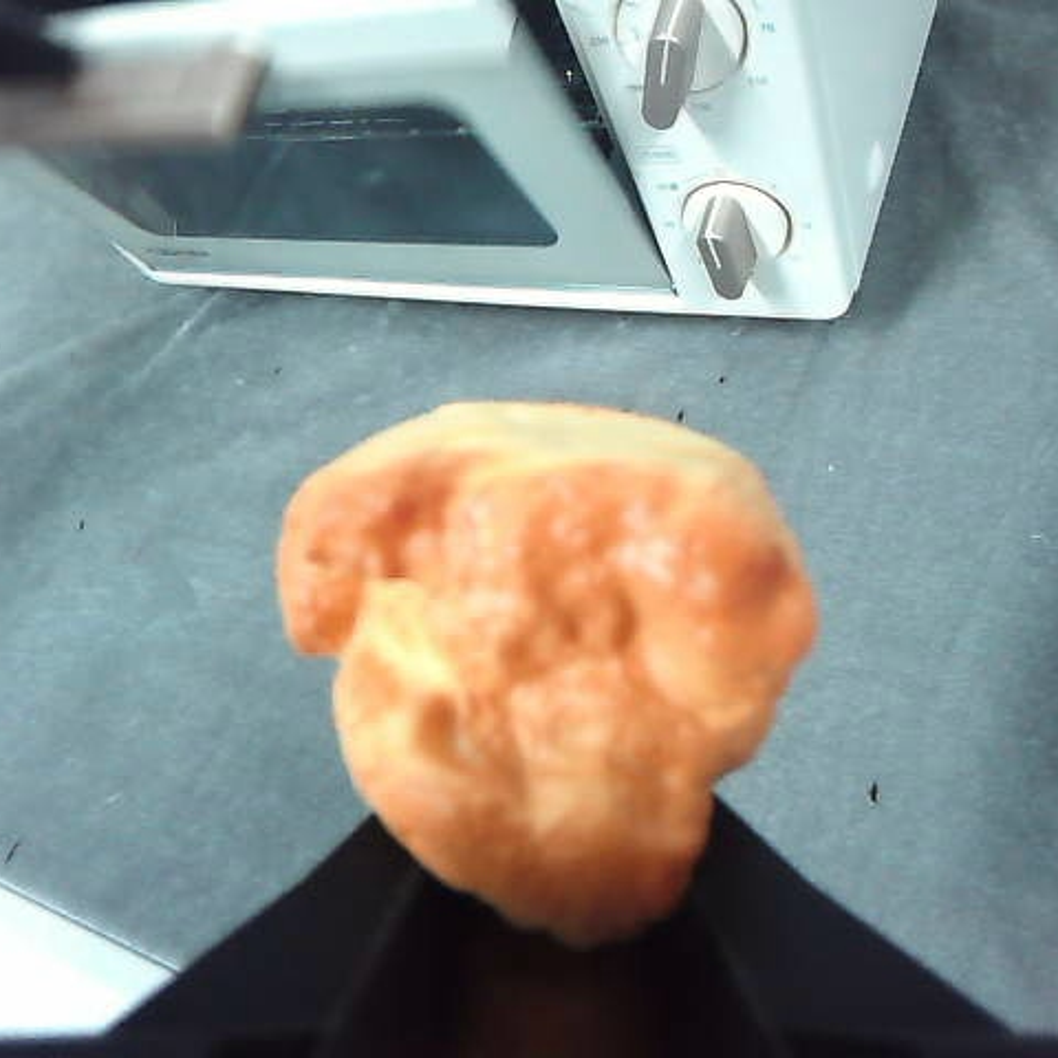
Depth comparison of the oven and the bread: the farther is the oven.
The physical width of the bread comes out to 45 millimetres.
